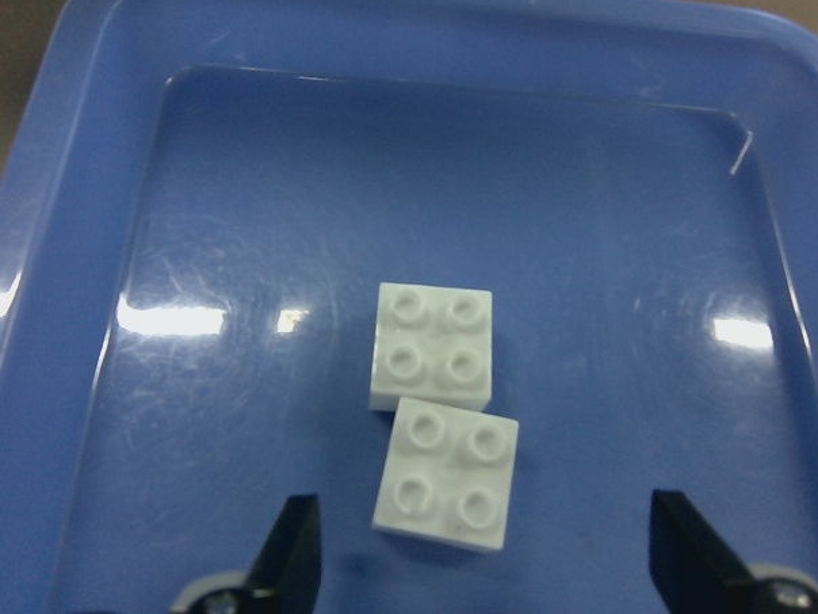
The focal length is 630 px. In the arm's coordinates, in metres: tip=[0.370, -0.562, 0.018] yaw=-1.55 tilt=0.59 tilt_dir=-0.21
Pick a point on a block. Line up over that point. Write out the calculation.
Block: pixel (450, 464)
Where the gripper would land: (482, 515)
Gap right in the picture ≈ -0.009 m
Gap up in the picture ≈ 0.011 m
Picture right, in the arm's axes = (cos(yaw), sin(yaw)) = (cos(-1.55), sin(-1.55)) = (0.021, -1.000)
Picture up, in the arm's axes = (-sin(yaw), cos(yaw)) = (1.000, 0.021)
Move = gap right * picture right + gap up * picture up = -0.009 * (0.021, -1.000) + 0.011 * (1.000, 0.021) = (0.011, 0.009) m
Goal = tip + move = (0.370, -0.562) + (0.011, 0.009) = (0.381, -0.553) m
Length of the move = sqrt(0.011^2 + 0.009^2) = 0.014 m
Already lined up (within 0.02 m)? 0.014 < 0.02, so yes
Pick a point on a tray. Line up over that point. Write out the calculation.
Tray: pixel (253, 142)
Where the gripper would land: (482, 515)
Gap right in the picture ≈ -0.071 m
Gap up in the picture ≈ 0.123 m
Picture right, in the arm's axes = (cos(yaw), sin(yaw)) = (cos(-1.55), sin(-1.55)) = (0.021, -1.000)
Picture up, in the arm's axes = (-sin(yaw), cos(yaw)) = (1.000, 0.021)
Move = gap right * picture right + gap up * picture up = -0.071 * (0.021, -1.000) + 0.123 * (1.000, 0.021) = (0.122, 0.074) m
Goal = tip + move = (0.370, -0.562) + (0.122, 0.074) = (0.492, -0.488) m
Length of the move = sqrt(0.122^2 + 0.074^2) = 0.143 m
Already lined up (within 0.02 m)? 0.143 >= 0.02, so no
